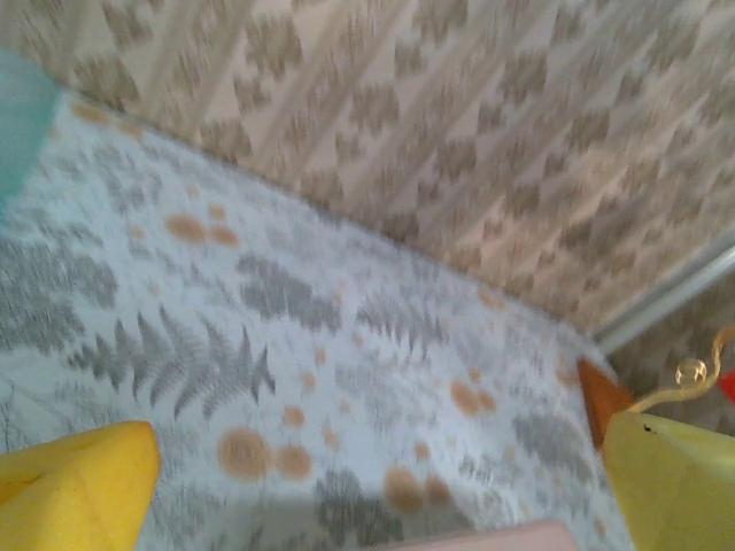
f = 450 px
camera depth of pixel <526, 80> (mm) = 575
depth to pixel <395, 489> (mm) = 387
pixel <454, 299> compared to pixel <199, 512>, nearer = pixel <199, 512>
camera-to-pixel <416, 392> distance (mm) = 493
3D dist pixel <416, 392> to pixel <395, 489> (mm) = 124
